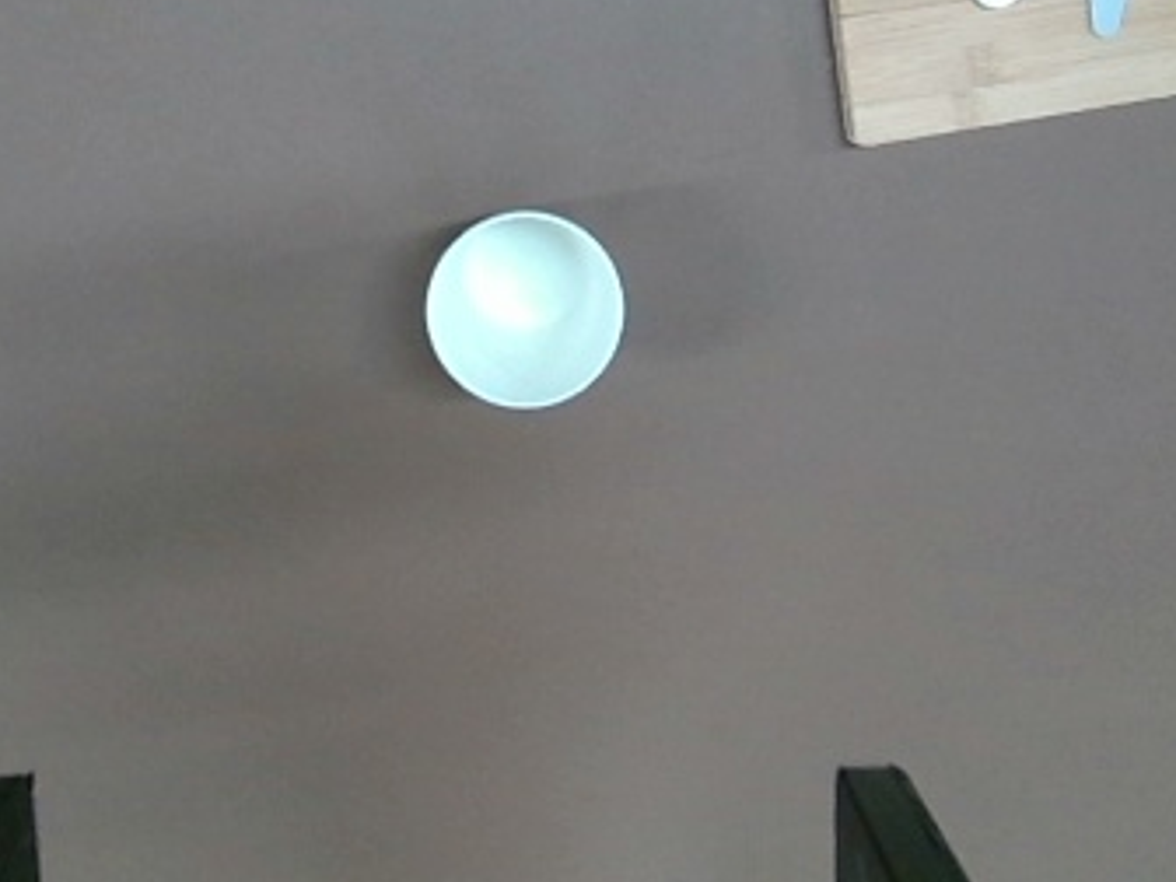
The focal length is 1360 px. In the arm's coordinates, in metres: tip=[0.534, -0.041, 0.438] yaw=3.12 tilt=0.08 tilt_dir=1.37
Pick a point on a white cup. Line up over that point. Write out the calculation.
White cup: pixel (523, 302)
Spot straight below the gripper: (505, 245)
Offset right in the image: about 0.008 m
Offset up in the image: about -0.025 m
Image right, in the arm's axes = (cos(yaw), sin(yaw)) = (cos(3.12), sin(3.12)) = (-1.000, 0.022)
Image up, in the arm's axes = (-sin(yaw), cos(yaw)) = (-0.022, -1.000)
Move = offset right * image right + offset up * image up = 0.008 * (-1.000, 0.022) + (-0.025) * (-0.022, -1.000) = (-0.007, 0.025) m
New position = tip + move = (0.534, -0.041) + (-0.007, 0.025) = (0.527, -0.016) m
Length of the move = sqrt((-0.007)^2 + 0.025^2) = 0.026 m
Lined up before the move (within 0.02 m)? 0.026 >= 0.02, so no
